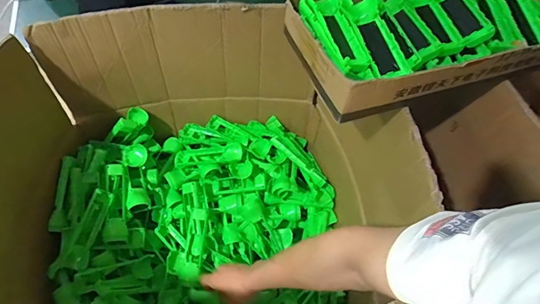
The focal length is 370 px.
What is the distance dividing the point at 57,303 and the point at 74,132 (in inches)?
13.88

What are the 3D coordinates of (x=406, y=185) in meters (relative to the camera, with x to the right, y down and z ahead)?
(0.198, 0.048, 0.555)

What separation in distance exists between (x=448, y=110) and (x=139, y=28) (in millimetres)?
632

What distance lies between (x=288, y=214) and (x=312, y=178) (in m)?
0.11

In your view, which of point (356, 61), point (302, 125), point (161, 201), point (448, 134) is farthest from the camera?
point (302, 125)

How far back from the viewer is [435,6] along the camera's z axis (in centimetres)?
61.2

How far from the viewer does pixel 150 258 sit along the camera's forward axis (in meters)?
0.81

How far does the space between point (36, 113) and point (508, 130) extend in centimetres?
82.6

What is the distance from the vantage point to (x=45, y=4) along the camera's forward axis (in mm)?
758

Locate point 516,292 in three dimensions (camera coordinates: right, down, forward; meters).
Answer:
(0.166, 0.095, 0.263)

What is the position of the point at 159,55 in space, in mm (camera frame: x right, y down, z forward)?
(-230, -201, 755)

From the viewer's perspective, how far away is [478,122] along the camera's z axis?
65.9 cm

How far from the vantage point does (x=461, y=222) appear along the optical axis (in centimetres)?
36.0

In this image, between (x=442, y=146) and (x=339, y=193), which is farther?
(x=339, y=193)

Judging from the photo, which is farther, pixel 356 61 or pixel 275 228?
pixel 275 228

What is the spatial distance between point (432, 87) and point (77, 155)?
736 mm

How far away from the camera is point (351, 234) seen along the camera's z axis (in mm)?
470

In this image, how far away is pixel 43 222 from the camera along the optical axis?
0.72 meters

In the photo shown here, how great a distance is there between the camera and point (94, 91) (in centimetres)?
77.6

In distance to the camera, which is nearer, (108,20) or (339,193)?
(108,20)

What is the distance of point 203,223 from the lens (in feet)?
2.71

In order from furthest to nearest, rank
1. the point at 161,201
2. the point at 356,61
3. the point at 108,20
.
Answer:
the point at 161,201 > the point at 108,20 > the point at 356,61

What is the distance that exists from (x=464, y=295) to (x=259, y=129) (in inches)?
27.17
